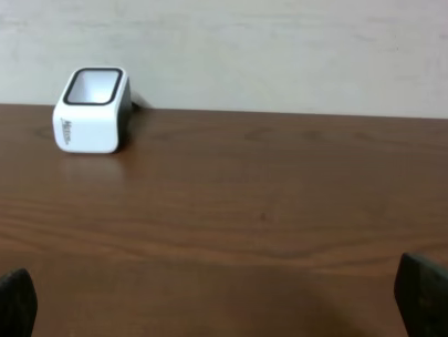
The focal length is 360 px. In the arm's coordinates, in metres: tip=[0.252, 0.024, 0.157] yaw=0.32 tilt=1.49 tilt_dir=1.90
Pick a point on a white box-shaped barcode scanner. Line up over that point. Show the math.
White box-shaped barcode scanner: at (94, 106)
Spot straight below the gripper: below the image
Error right in the image ~ -0.148 m
Error up in the image ~ 0.373 m
Image right, in the arm's axes = (cos(yaw), sin(yaw)) = (cos(0.32), sin(0.32)) = (0.949, 0.315)
Image up, in the arm's axes = (-sin(yaw), cos(yaw)) = (-0.315, 0.949)
Move = error right * image right + error up * image up = -0.148 * (0.949, 0.315) + 0.373 * (-0.315, 0.949) = (-0.258, 0.307) m
Goal = tip + move = (0.252, 0.024) + (-0.258, 0.307) = (-0.006, 0.331) m
Distance to move = sqrt((-0.258)**2 + 0.307**2) = 0.401 m
Already lined up (within 0.02 m)? 0.401 >= 0.02, so no
